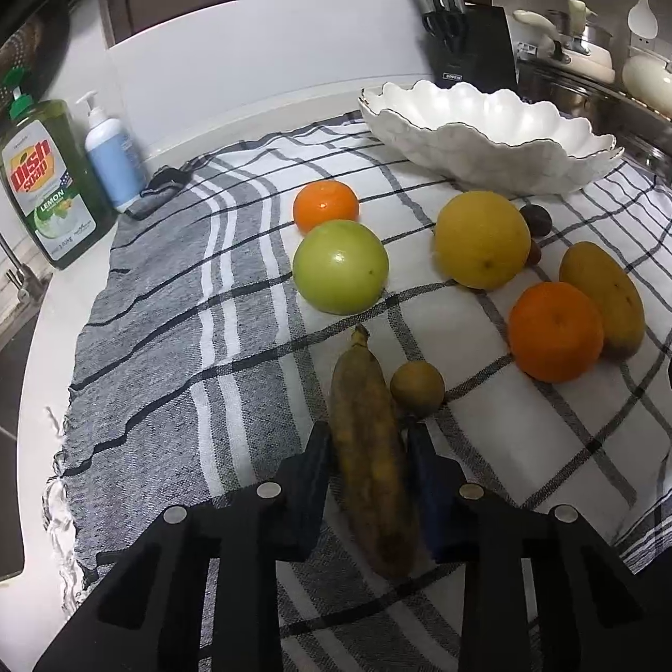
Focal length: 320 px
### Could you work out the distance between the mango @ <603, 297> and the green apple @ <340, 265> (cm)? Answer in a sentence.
The mango @ <603, 297> and the green apple @ <340, 265> sit about 13.7 cm from each other.

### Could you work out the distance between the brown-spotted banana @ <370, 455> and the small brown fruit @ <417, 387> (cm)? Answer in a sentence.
The brown-spotted banana @ <370, 455> and the small brown fruit @ <417, 387> sit about 3.8 cm from each other.

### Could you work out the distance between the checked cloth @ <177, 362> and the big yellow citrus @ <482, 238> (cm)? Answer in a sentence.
The checked cloth @ <177, 362> and the big yellow citrus @ <482, 238> sit about 17.6 cm from each other.

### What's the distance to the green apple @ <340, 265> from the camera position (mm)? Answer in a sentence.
In camera coordinates, the green apple @ <340, 265> has a depth of 142 mm.

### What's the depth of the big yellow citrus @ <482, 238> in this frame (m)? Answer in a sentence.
The big yellow citrus @ <482, 238> has a depth from the camera of 0.141 m.

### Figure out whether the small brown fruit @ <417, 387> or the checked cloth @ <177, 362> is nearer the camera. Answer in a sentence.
Between the small brown fruit @ <417, 387> and the checked cloth @ <177, 362>, the nearer to the camera turns out to be the small brown fruit.

